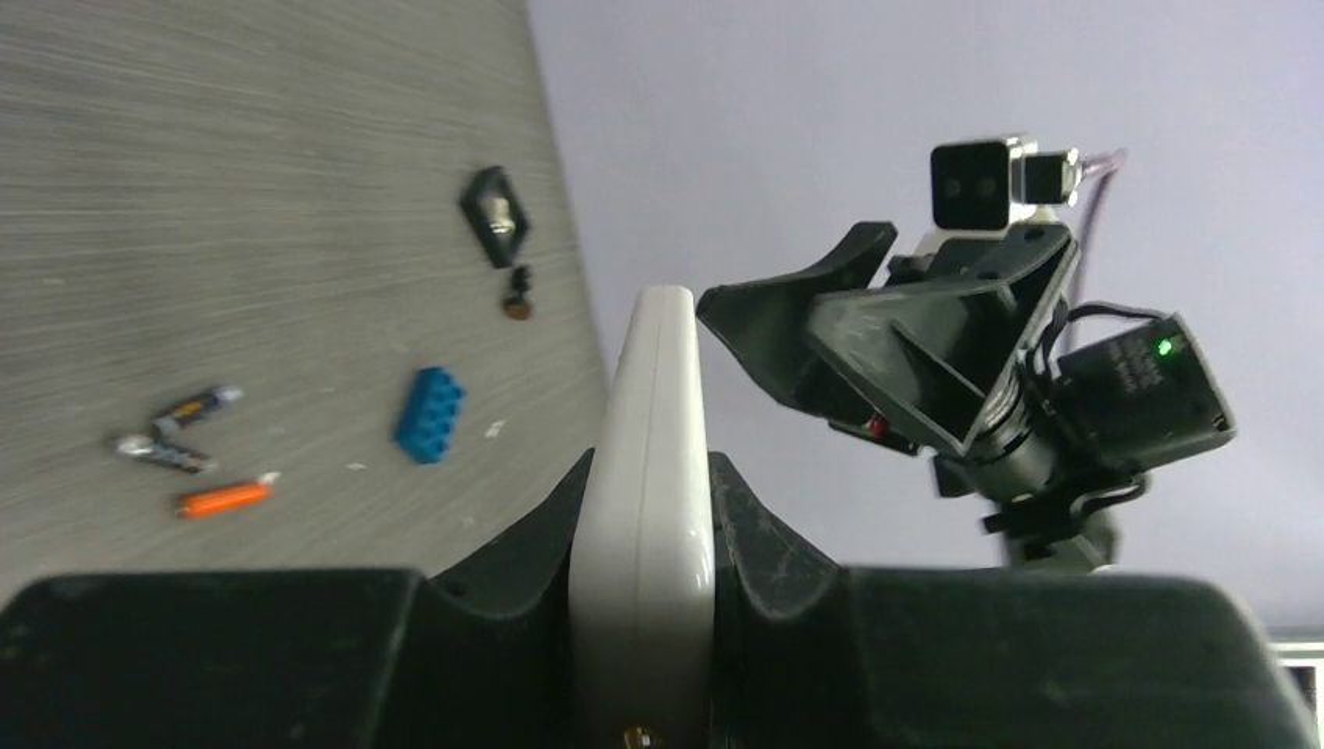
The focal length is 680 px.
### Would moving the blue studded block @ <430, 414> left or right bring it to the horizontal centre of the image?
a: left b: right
b

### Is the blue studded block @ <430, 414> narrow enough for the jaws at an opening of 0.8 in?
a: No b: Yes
a

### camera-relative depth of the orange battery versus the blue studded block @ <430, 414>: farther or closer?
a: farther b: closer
b

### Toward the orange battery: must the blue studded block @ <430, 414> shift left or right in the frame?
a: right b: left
b

